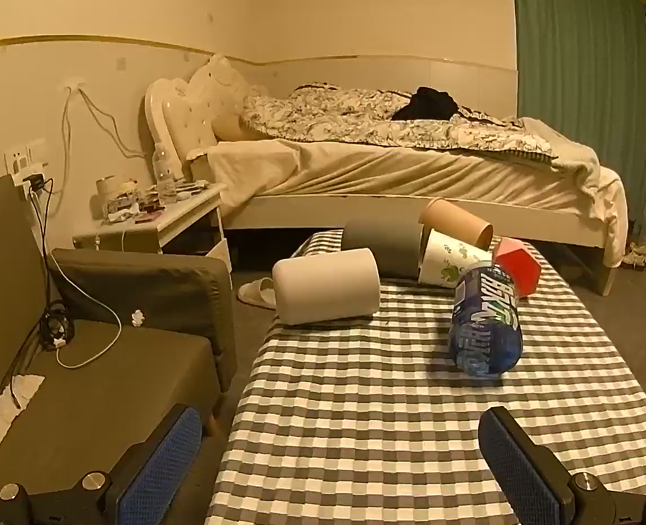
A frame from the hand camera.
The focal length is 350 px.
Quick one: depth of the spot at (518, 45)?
212.1 centimetres, roughly.
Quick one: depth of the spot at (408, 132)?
130.5 centimetres, roughly.
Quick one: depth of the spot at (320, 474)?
19.9 centimetres, roughly.
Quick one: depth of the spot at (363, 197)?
130.5 centimetres, roughly.
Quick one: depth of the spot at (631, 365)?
85.2 centimetres, roughly.
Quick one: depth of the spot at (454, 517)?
15.9 centimetres, roughly.
